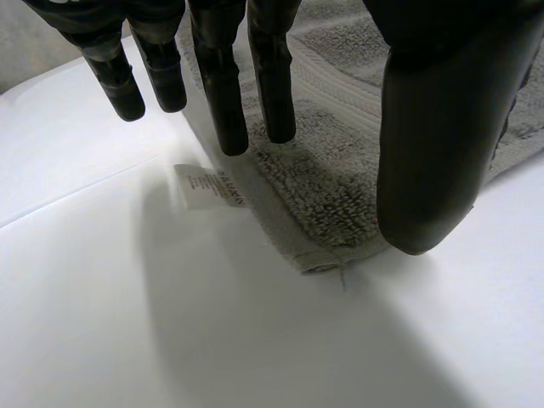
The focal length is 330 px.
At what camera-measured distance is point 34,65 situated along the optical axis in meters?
0.615

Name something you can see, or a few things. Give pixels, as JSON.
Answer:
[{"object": "white tag", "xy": [209, 185]}]

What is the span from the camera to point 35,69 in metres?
0.620

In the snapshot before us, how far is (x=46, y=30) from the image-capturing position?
1.951 feet
